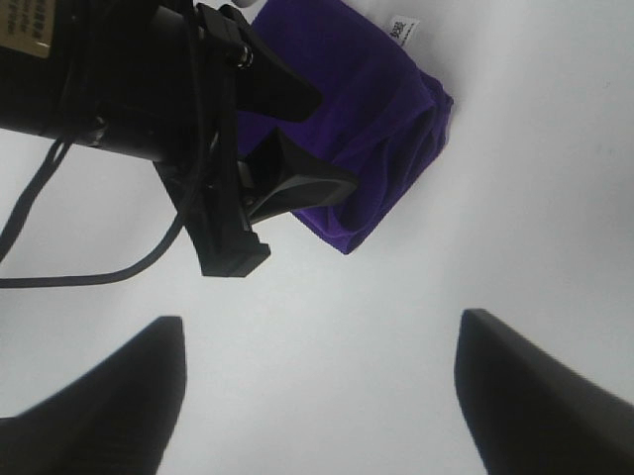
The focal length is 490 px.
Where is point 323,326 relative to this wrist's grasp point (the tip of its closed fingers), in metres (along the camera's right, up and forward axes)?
(0.004, -0.046, 0.240)

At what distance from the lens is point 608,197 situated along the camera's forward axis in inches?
12.27

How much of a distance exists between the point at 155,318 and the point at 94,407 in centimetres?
33.3

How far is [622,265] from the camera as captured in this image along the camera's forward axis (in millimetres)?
310

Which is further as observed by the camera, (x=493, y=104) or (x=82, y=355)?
(x=82, y=355)

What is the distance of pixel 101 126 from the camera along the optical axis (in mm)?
180

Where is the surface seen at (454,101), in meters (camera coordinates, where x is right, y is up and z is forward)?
(0.092, 0.080, 0.334)

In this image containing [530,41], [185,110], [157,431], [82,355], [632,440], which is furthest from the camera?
[82,355]

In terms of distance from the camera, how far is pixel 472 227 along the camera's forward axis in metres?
0.33

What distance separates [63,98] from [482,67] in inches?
10.20

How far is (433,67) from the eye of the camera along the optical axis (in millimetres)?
336

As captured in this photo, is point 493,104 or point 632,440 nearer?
point 632,440

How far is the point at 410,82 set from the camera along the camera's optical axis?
1.002 feet

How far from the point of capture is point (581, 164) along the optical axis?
0.32 metres

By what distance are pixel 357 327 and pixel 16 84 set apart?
261 millimetres

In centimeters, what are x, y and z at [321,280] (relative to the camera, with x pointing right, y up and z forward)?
(0.3, -4.4, 36.0)

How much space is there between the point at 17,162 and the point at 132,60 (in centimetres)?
37.1

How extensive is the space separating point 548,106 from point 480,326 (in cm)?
25.9

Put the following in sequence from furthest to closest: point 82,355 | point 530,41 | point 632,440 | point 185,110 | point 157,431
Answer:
point 82,355 > point 530,41 > point 185,110 > point 157,431 > point 632,440

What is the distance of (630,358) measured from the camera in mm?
309

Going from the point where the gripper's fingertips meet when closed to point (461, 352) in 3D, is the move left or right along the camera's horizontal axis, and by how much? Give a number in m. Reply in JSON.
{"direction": "right", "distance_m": 0.034}

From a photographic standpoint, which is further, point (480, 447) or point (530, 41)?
point (530, 41)

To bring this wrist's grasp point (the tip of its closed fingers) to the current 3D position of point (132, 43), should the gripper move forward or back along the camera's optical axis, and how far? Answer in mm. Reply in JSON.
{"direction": "forward", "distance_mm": 57}

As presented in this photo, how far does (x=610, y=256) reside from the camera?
312 millimetres

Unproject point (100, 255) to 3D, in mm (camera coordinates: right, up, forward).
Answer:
(-176, -29, 405)

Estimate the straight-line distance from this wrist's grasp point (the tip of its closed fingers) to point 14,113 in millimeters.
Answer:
126
